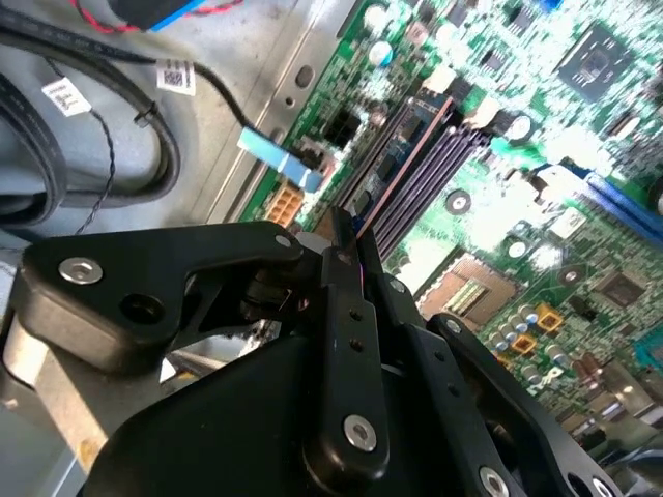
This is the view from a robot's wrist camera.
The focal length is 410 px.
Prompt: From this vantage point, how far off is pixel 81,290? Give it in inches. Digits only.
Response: 2.6

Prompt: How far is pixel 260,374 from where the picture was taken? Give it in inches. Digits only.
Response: 3.0

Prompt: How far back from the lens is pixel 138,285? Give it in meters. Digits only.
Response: 0.073

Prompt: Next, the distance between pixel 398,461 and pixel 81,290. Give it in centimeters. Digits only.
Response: 6.0

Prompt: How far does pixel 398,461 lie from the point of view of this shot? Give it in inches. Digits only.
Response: 2.7

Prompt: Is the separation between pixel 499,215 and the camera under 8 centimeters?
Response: No

